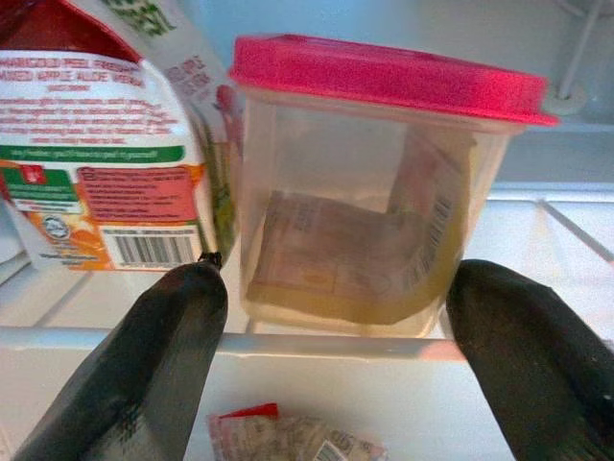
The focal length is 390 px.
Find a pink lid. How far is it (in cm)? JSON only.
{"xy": [333, 69], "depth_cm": 7.0}
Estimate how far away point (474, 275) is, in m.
0.09
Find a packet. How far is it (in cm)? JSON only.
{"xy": [113, 162], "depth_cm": 11.0}
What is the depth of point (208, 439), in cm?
25.7
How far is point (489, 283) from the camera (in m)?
0.09
